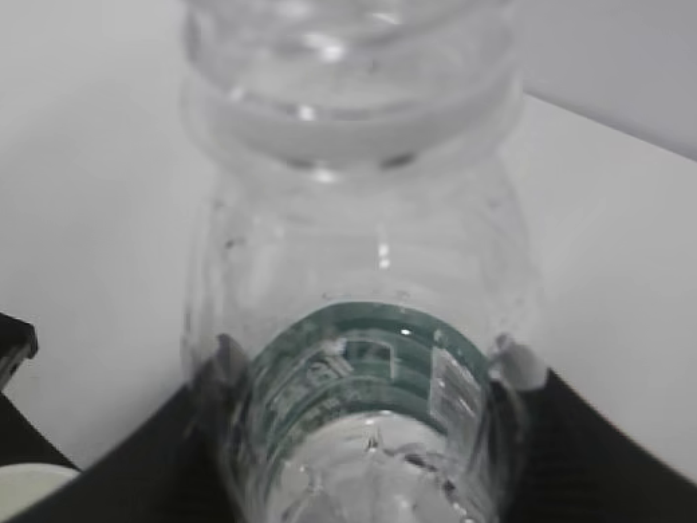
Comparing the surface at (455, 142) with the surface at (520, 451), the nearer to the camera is the surface at (520, 451).
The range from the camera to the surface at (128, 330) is 15.6 inches.
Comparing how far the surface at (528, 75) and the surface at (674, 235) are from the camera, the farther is the surface at (528, 75).
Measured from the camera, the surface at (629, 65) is 16.4 inches away.
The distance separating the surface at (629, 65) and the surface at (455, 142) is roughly 4.7 inches.
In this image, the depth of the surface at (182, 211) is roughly 17.7 inches.
